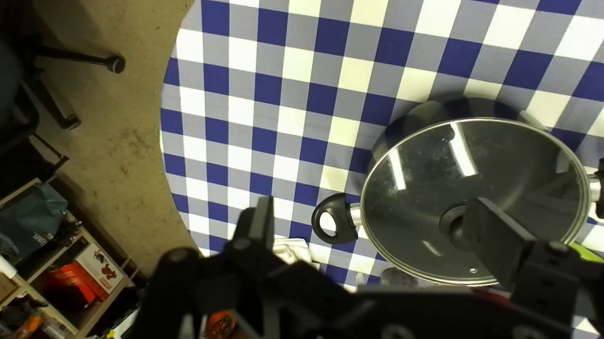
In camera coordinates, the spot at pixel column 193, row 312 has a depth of 0.089 meters.
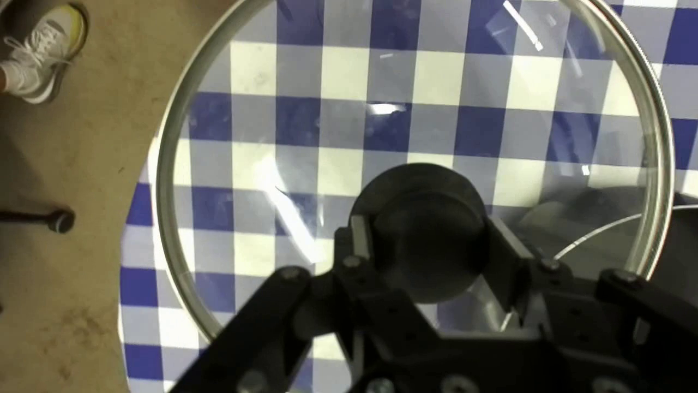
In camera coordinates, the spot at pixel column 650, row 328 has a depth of 0.107 meters.
